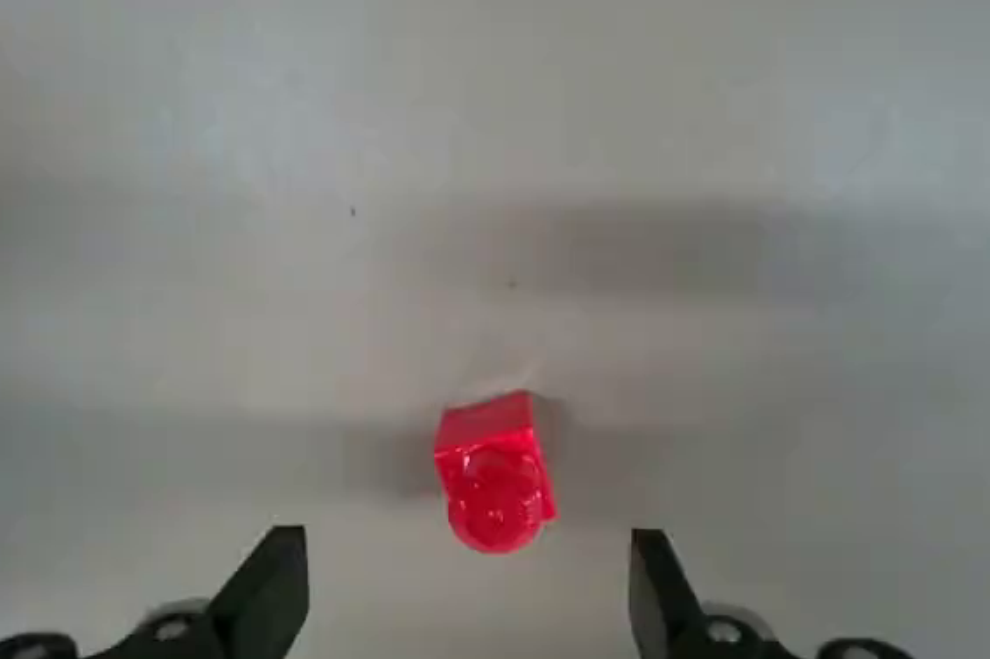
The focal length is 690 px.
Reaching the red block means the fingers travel 0.2 centimetres to the right, 1.1 centimetres up and 4.9 centimetres forward.
